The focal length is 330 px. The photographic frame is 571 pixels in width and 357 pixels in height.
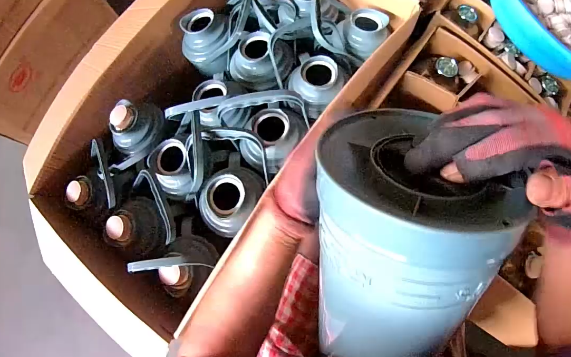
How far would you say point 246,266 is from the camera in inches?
11.64

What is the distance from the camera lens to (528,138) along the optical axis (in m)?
0.140

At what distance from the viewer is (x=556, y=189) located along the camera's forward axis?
0.411 ft

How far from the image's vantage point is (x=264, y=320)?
0.302 m

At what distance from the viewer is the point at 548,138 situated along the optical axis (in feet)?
0.445

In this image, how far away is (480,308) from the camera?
0.540m

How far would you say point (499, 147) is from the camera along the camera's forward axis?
145 mm

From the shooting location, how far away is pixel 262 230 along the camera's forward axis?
0.302 metres
